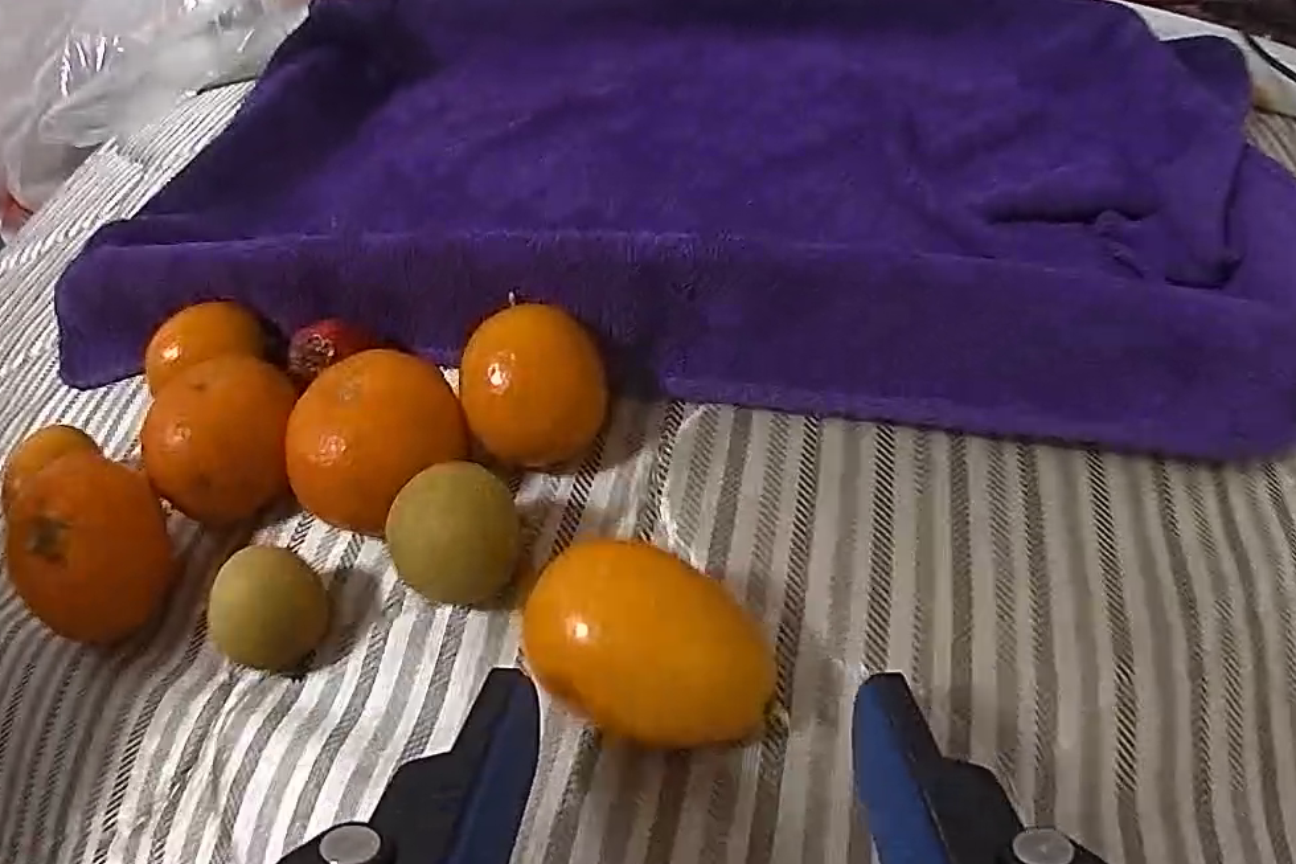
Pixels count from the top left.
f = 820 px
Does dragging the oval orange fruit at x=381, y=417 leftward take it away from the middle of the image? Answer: yes
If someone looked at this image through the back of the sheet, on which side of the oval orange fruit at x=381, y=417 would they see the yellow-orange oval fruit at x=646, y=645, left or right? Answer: left
